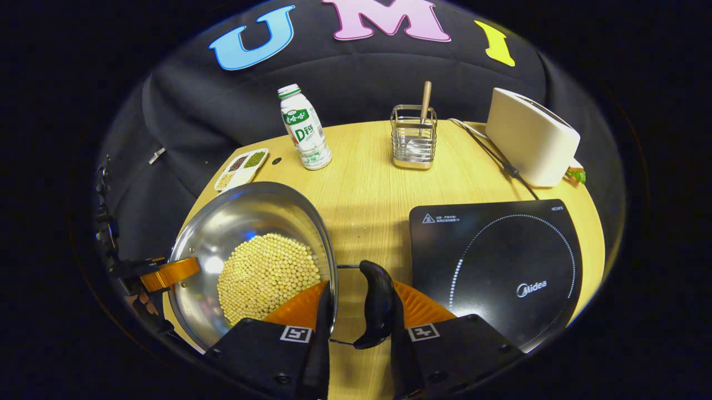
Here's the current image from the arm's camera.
**Question:** delta depth the induction cooktop at <501, 266> vs the handle at <377, 304>?
**Answer:** 3.3 centimeters

**Question:** delta depth the point at <281, 269> vs the point at <410, 290>?
**Answer:** 7.3 centimeters

**Question:** delta depth the point at <371, 124> vs the point at <412, 133>?
**Answer:** 21.7 centimeters

**Question:** delta depth the point at <457, 146> vs the point at <432, 208>?
**Answer:** 14.2 centimeters

**Question:** depth of the point at <433, 229>
**Answer:** 18.4 centimeters

**Question:** Quick check: how far is the induction cooktop at <501, 266> from the point at <412, 133>?
**Answer:** 25.0 centimeters

**Question:** how far apart the point at <371, 124> and the handle at <377, 304>
**Answer:** 50.8 centimeters

